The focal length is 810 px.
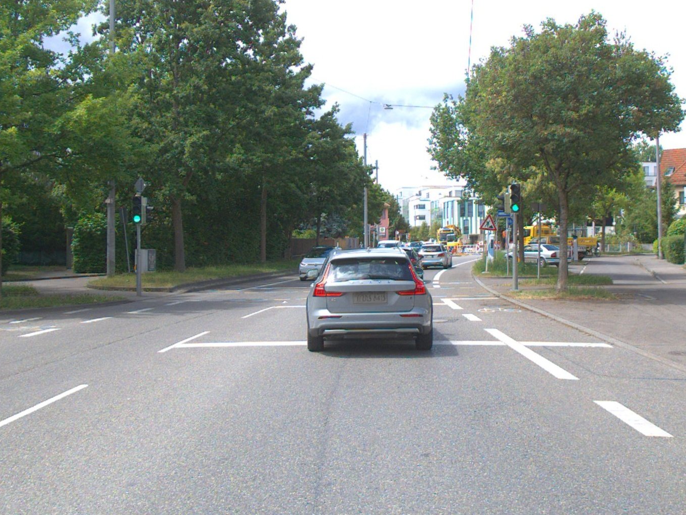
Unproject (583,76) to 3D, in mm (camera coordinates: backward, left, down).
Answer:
(-20993, -6236, -4470)

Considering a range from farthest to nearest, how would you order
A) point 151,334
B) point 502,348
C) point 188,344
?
point 151,334
point 188,344
point 502,348

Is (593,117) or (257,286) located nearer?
(593,117)

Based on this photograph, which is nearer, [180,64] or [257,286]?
[257,286]

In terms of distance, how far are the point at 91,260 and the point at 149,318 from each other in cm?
2324

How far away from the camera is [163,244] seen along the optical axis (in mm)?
44346

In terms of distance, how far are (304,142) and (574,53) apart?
26328 mm

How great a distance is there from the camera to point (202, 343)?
13594 millimetres

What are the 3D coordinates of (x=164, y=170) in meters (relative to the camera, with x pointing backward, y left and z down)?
(-33.29, 7.33, -3.38)

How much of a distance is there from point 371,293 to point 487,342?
8.88 feet

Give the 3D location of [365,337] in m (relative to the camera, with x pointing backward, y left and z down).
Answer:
(-11.41, -0.31, 1.06)

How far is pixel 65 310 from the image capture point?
22.1 metres

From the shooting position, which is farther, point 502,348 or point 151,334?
point 151,334

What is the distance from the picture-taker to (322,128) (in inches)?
1829

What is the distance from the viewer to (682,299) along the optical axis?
2091 cm

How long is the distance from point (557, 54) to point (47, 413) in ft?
53.4

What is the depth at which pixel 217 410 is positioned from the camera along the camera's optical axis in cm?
780

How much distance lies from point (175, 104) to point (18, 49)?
39.0 ft

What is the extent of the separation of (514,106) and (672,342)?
32.0 ft

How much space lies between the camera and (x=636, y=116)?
66.2 feet

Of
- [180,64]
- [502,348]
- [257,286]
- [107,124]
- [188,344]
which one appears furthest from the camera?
[180,64]

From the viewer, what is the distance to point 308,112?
47.0 m

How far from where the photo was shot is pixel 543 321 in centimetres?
1628
